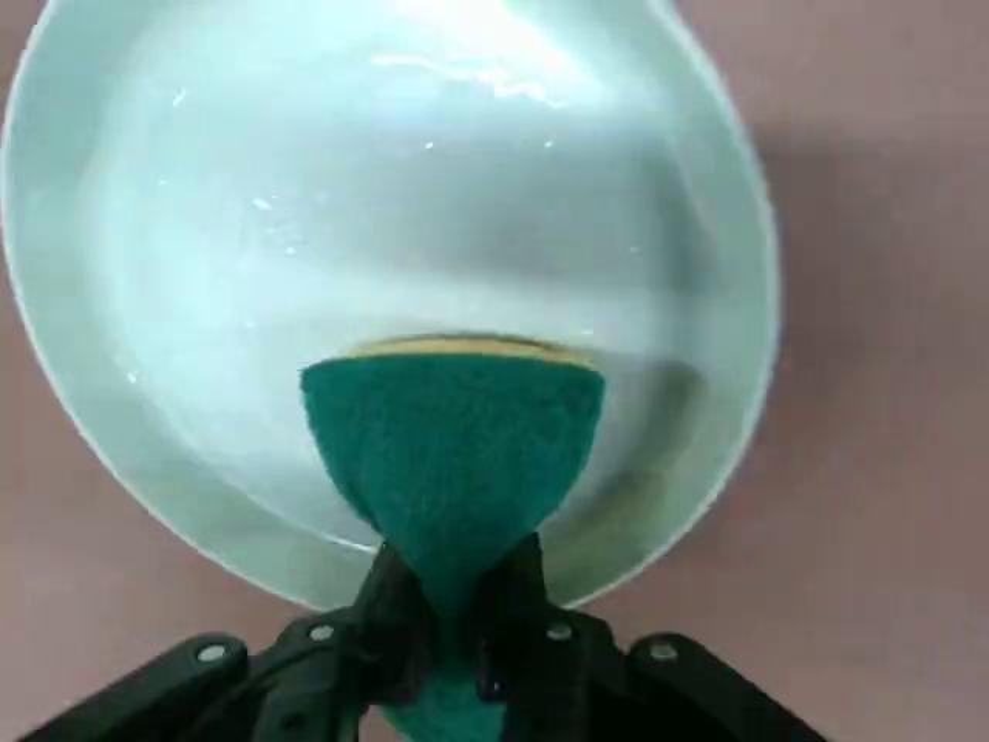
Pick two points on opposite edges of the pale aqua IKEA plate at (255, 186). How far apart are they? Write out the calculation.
True size ≈ 18.3 cm
Edge pixels: (19, 303), (776, 303)
Size in pixels = 776 − 19 = 757 px
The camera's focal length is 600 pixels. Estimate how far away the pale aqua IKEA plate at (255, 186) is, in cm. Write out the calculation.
Depth = focal length × true size ÷ size in pixels = 600 × 18.3 ÷ 757 = 14.5 cm
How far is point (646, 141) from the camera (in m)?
0.127
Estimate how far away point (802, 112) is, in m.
0.125
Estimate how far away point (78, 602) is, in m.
0.229
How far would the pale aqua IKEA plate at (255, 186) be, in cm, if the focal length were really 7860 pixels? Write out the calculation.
Depth = focal length × true size ÷ size in pixels = 7860 × 18.3 ÷ 757 = 190.0 cm
